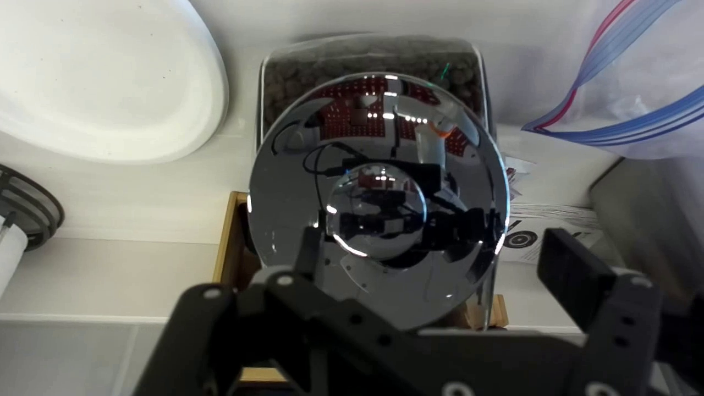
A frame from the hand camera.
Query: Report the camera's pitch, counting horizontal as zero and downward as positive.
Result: Around 36°.
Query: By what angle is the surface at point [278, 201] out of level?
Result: Around 50°.
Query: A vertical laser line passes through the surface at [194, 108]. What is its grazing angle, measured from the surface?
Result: Around 57°.
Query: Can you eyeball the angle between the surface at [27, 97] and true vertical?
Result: Around 81°.
